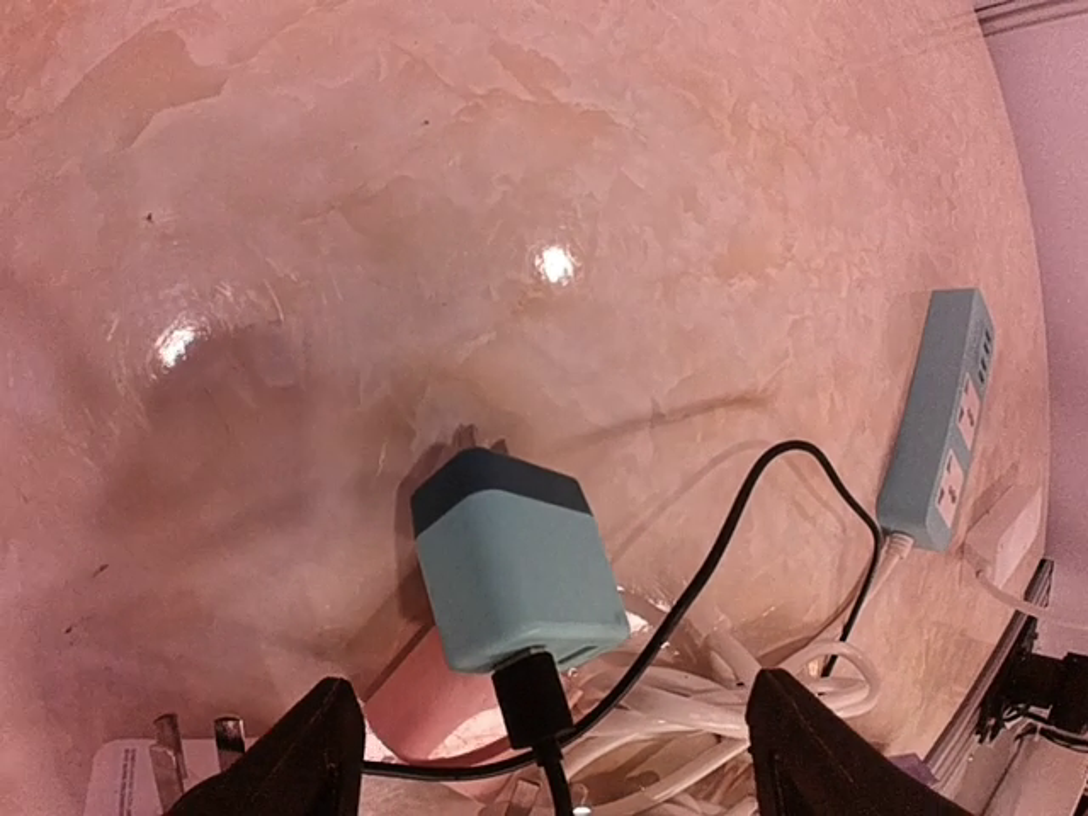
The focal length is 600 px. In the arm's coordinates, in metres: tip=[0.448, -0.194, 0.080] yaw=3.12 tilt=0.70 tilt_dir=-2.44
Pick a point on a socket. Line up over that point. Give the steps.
Socket: at (920, 502)
Going straight down, the gripper lands at: (496, 664)
Offset right in the image: about 0.246 m
Offset up in the image: about -0.003 m
Image right, in the arm's axes = (cos(yaw), sin(yaw)) = (cos(3.12), sin(3.12)) = (-1.000, 0.022)
Image up, in the arm's axes = (-sin(yaw), cos(yaw)) = (-0.022, -1.000)
Move = offset right * image right + offset up * image up = 0.246 * (-1.000, 0.022) + (-0.003) * (-0.022, -1.000) = (-0.246, 0.008) m
New position = tip + move = (0.448, -0.194) + (-0.246, 0.008) = (0.202, -0.186) m
Length of the move = sqrt((-0.246)^2 + 0.008^2) = 0.246 m
Already lined up (within 0.02 m)? 0.246 >= 0.02, so no
